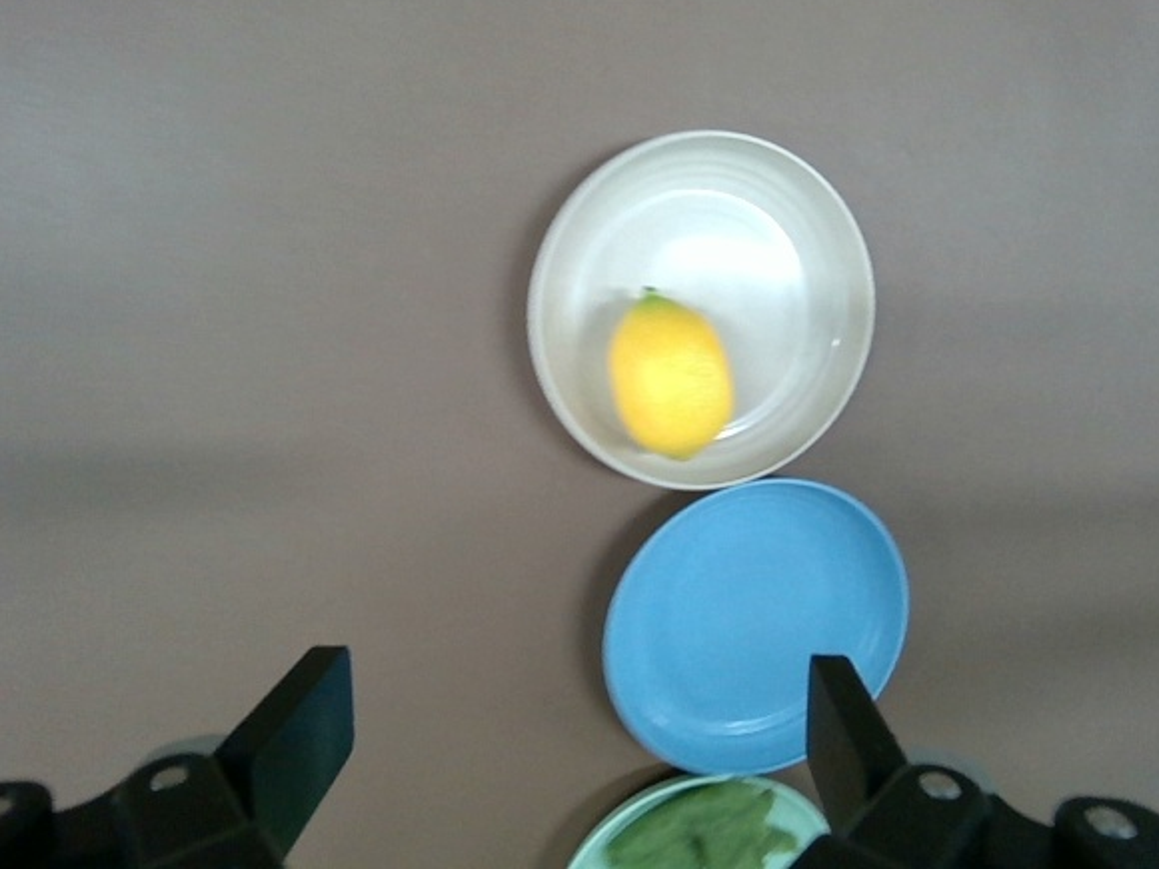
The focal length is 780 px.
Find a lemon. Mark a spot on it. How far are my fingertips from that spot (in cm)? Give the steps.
Where the fingertips would meet: pixel (581, 690), depth ≈ 16.4 cm
Lemon: pixel (670, 374), depth ≈ 39.0 cm
Ahead = object depth − fingertip depth = 39.0 − 16.4 = 22.6 cm
Right of the fingertips ≈ 3.1 cm
Down from the fingertips ≈ -7.4 cm
Total distance = √(ahead² + right² + down²) = √(22.6² + 3.1² + (-7.4)²) = 24.0 cm
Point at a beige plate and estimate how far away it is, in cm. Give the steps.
Position in the image: (814, 240)
Edge pixels: (700, 130), (700, 490)
Size in the image = 490 − 130 = 360 px
Actual size ≈ 19.8 cm
Distance from the camera = focal length × actual size ÷ size in the image = 780 × 19.8 ÷ 360 = 42.9 cm
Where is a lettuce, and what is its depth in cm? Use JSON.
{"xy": [714, 836], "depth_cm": 49.9}
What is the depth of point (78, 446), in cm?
39.0
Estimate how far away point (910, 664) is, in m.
0.53
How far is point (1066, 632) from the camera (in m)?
0.56
